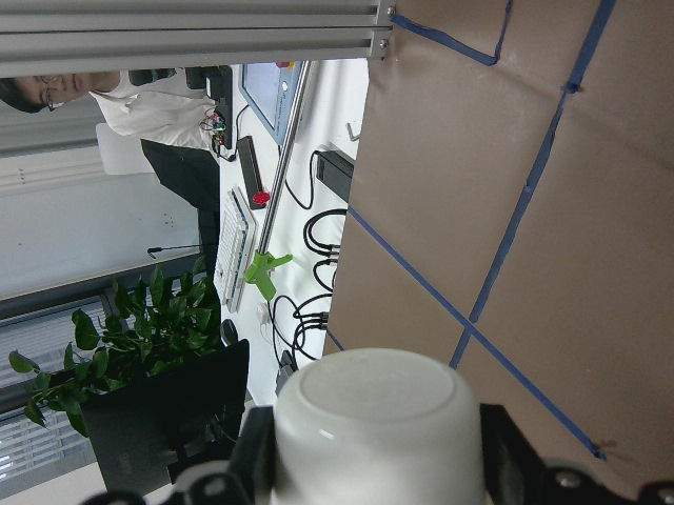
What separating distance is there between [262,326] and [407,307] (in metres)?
0.767

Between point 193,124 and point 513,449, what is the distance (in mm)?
1526

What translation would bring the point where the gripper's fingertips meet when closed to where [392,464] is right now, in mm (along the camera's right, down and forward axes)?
(1, -8, -46)

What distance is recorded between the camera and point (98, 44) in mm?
364

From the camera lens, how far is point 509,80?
1.317 feet

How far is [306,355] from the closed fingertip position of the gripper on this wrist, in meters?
0.866

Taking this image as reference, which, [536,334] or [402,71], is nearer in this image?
[536,334]

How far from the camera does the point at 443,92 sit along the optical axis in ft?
1.520

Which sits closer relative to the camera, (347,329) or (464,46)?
(464,46)

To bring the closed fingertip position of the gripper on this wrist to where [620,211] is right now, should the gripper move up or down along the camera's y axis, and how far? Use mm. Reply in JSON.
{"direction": "up", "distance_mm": 87}

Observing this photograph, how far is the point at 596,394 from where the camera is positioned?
1.315 ft

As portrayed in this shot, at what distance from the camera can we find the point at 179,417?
0.995 meters

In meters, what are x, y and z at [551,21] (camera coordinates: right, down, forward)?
(0.156, -0.170, 0.358)

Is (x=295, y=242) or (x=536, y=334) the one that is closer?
(x=536, y=334)

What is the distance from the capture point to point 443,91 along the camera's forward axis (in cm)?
46.3

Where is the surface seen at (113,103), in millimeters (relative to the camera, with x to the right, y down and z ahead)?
(-629, -415, 1361)

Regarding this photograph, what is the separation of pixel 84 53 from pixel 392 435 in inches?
14.60

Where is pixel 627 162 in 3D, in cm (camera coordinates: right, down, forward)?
(19.8, -6.2, 33.7)

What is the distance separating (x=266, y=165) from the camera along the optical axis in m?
1.030

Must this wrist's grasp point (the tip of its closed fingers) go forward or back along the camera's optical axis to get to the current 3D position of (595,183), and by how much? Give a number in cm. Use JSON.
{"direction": "forward", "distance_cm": 19.9}

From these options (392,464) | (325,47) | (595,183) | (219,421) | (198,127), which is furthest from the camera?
(198,127)

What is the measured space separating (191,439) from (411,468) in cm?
107.8

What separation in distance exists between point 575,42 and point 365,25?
20.3 cm

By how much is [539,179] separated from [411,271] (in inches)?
8.25

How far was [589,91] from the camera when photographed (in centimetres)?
34.7

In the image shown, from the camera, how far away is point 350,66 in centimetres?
70.1

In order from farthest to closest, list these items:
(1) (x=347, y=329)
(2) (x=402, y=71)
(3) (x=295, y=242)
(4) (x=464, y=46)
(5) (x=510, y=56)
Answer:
(3) (x=295, y=242)
(1) (x=347, y=329)
(2) (x=402, y=71)
(4) (x=464, y=46)
(5) (x=510, y=56)
